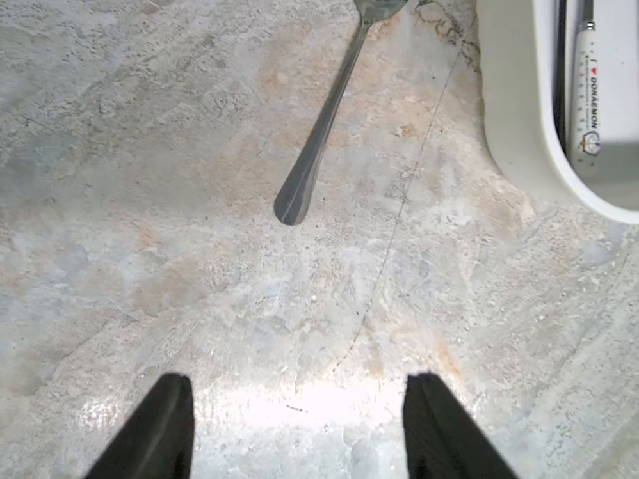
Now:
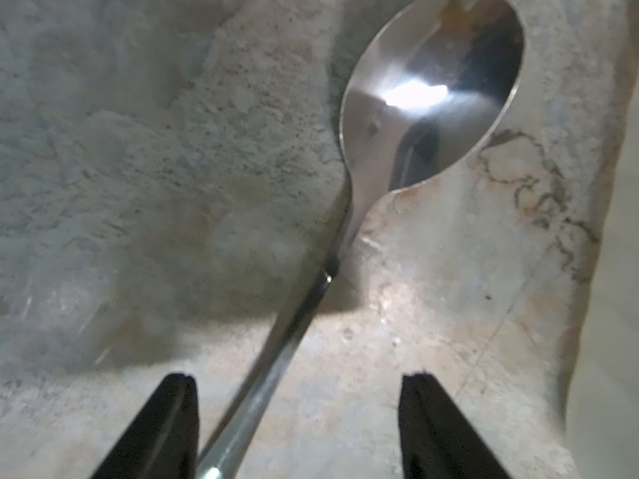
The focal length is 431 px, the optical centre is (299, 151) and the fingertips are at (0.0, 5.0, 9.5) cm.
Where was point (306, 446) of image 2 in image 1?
[354, 152]
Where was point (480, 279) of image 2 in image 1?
[427, 68]
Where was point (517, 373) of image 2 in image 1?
[458, 122]
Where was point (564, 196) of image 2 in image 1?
[459, 29]
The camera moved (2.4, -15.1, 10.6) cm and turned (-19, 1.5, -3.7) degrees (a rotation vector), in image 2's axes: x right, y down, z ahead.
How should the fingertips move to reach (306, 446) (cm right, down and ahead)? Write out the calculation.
Match in image 1: (354, 152)
Lens distortion: small
Corrected for the turn = (354, 152) rotated by (19, -1.5, 3.7) degrees = (350, 8)
Shift in y = 8 - 446 = -438 px
Pixels from centre = 8 - 151 = -143 px
Depth = (focal length * move down - pixels from centre * move ahead) / shift = (431 * (-15.1) - (-143) * 10.6) / (-438) = (-6508.1 - (-1515.8)) / (-438) = -4992.3 / (-438) = 11.4 cm
Right of the camera ≈ 0.2 cm
Down from the camera ≈ 7.3 cm
Offset = (right, down, depth) - fingertips = (0.2, 7.3, 11.4) - (0.0, 5.0, 9.5) = (0.2, 2.3, 1.9) cm
Between the fingers? no
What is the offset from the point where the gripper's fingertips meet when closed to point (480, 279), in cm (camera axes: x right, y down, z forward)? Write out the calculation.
Match in image 1: (427, 68)
Lens distortion: small
Corrected for the turn = (427, 68) rotated by (19, -1.5, 3.7) degrees = (441, -86)
Shift in y = -86 - 279 = -365 px
Pixels from centre = -86 - 151 = -237 px
Depth = (focal length * move down - pixels from centre * move ahead) / shift = (431 * (-15.1) - (-237) * 10.6) / (-365) = (-6508.1 - (-2512.2)) / (-365) = -3995.9 / (-365) = 10.9 cm
Right of the camera ≈ 4.6 cm
Down from the camera ≈ 3.1 cm
Offset = (right, down, depth) - fingertips = (4.6, 3.1, 10.9) - (0.0, 5.0, 9.5) = (4.6, -1.9, 1.4) cm
Between the fingers? no
